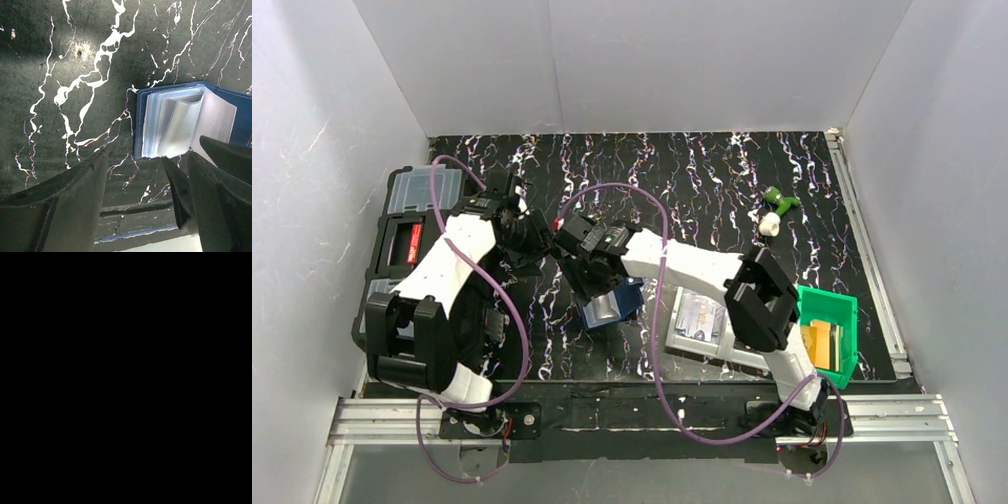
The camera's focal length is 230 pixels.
- camera to the holder at (x=246, y=107) distance pls
A rough figure will do.
- Approximately 26 centimeters.
- Q: lateral offset of the holder at (x=246, y=107) from the end effector's fingertips. A rough figure will do.
- 12 centimeters right.
